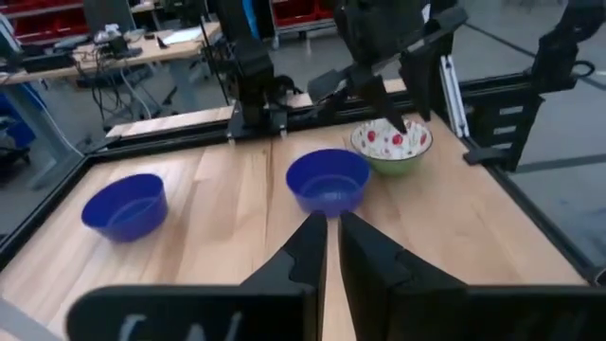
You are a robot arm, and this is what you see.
gripper aperture needed for the solid blue mini bowl at (131, 203)?
(a) 4.5 inches
(b) 2.5 inches
-> (a)
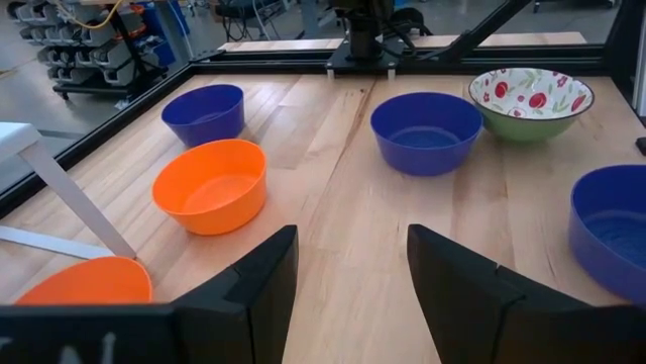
gripper aperture needed for the blue bowl at (427, 122)?
(a) 4.5 inches
(b) 2.7 inches
(c) 7.5 inches
-> (a)
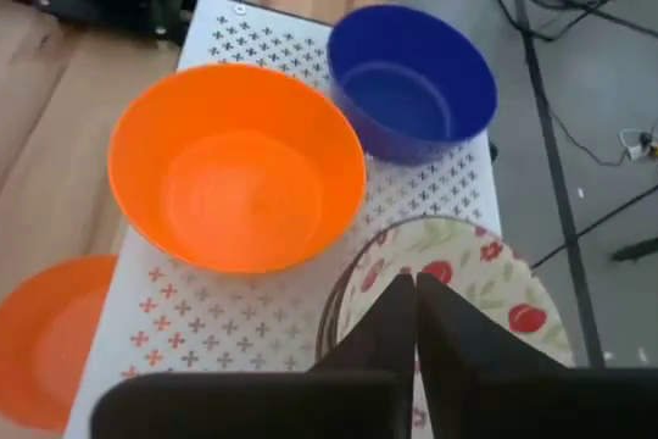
gripper aperture needed for the orange bowl at (238, 178)?
(a) 2.4 inches
(b) 1.3 inches
(c) 4.6 inches
-> (c)
